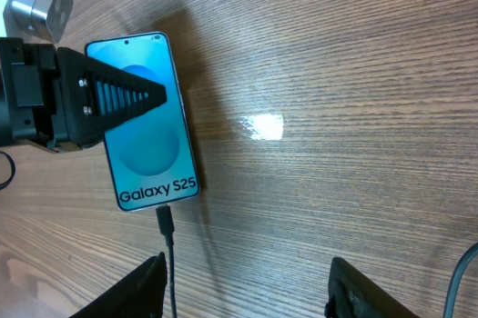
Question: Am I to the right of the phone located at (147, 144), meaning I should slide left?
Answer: Yep.

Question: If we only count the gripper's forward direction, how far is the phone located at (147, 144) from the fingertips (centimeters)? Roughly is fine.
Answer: 16 cm.

